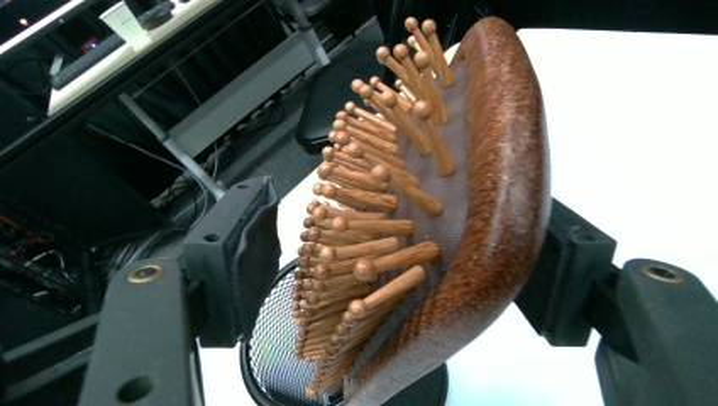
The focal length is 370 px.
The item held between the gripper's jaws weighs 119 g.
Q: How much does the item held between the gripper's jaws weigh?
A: The item held between the gripper's jaws weighs 119 g.
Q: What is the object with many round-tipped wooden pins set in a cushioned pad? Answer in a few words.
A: A wooden hairbrush
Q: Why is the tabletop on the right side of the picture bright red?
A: The tabletop on the right isn't red; it is white.
Q: Tell me the depth offset from the wooden hairbrush at (474, 220) to the spot at (154, 115).
A: 1.45 m
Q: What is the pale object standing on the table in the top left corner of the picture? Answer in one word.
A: Cup
